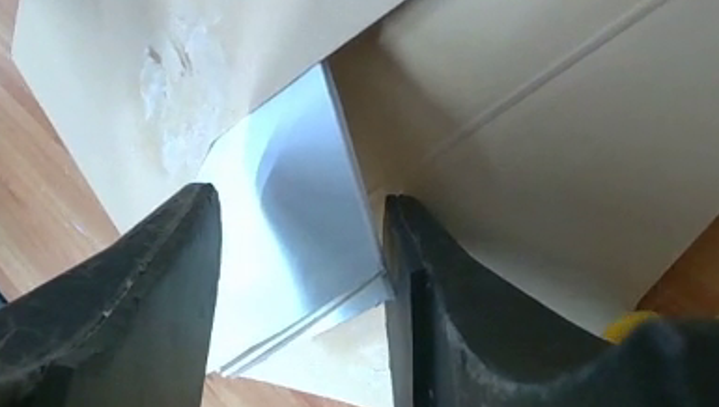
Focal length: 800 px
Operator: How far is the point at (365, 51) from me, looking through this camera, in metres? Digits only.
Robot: 0.130
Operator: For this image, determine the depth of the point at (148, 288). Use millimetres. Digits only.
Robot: 95
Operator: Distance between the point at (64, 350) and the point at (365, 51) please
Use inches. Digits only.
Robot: 2.8
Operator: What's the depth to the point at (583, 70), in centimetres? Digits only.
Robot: 10.5
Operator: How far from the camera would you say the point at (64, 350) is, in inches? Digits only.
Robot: 3.0
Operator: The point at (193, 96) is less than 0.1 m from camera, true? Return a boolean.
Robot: False
